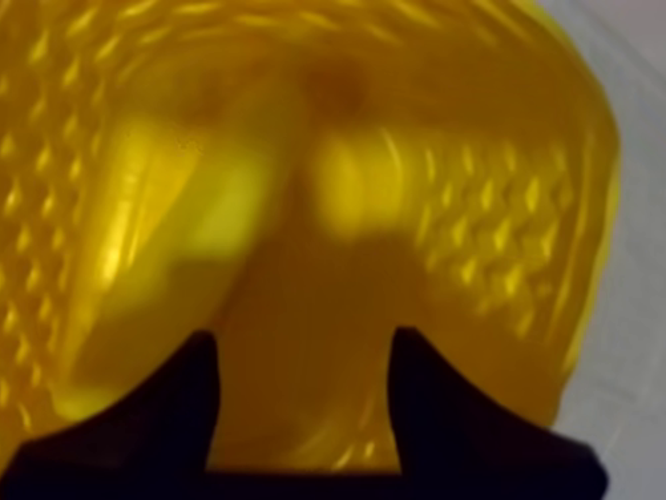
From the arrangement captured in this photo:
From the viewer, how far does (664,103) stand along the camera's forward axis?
25.8 centimetres

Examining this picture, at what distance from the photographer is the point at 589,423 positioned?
26.4 centimetres

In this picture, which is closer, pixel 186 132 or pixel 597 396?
pixel 186 132

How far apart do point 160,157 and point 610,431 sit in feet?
0.951

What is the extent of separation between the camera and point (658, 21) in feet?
0.836

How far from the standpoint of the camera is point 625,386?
268 mm

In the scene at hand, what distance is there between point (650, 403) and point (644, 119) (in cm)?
17.7

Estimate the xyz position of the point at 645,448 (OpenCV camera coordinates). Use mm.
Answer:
(208, 132, 279)

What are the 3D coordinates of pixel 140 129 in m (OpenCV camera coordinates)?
(-0.077, -0.048, 0.193)

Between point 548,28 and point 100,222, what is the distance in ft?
0.773

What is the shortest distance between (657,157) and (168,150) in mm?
266

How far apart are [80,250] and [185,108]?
0.233ft

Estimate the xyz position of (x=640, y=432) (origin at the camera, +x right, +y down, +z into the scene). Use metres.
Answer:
(0.199, 0.118, 0.276)

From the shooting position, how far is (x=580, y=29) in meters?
0.241

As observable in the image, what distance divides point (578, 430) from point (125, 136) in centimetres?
27.9

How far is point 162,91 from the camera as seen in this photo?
0.193 metres

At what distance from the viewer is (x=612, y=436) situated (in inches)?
10.62

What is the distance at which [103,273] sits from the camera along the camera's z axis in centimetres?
19.2

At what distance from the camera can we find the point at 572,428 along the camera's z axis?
0.854 ft
